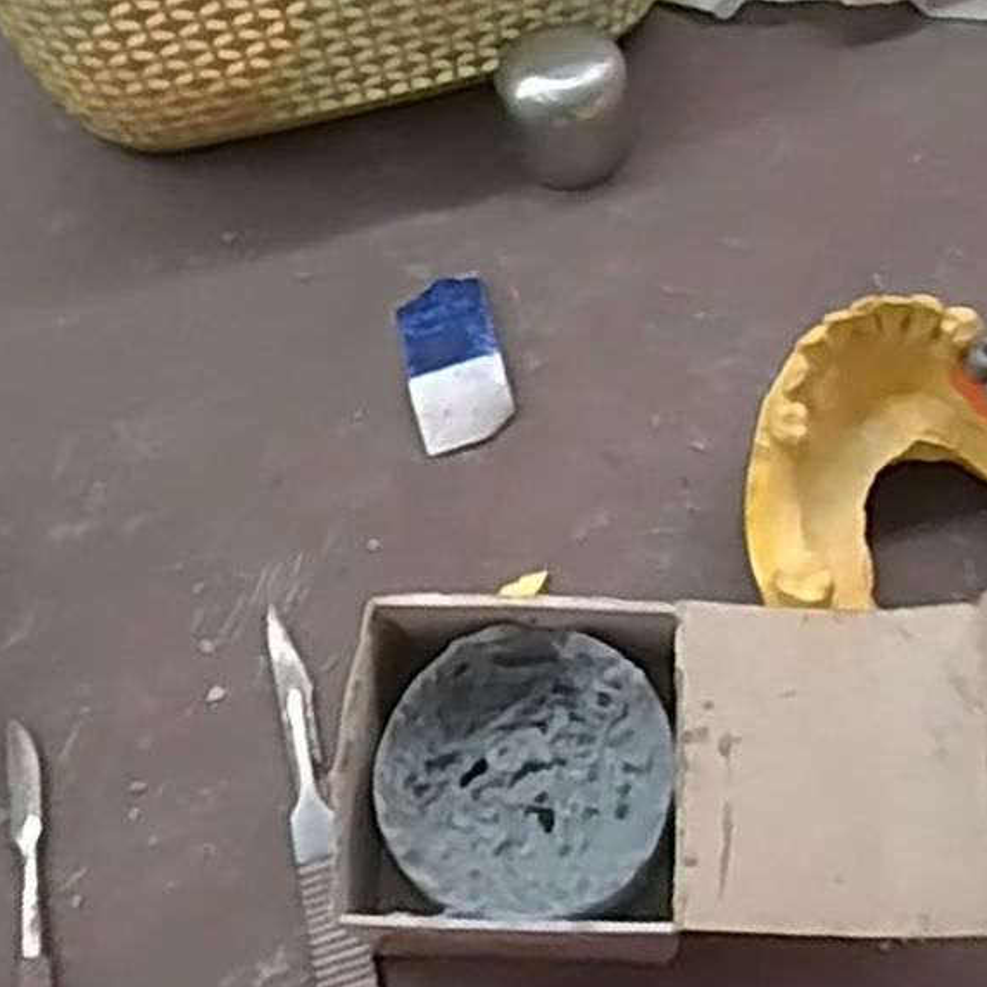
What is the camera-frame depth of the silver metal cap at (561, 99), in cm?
30.8
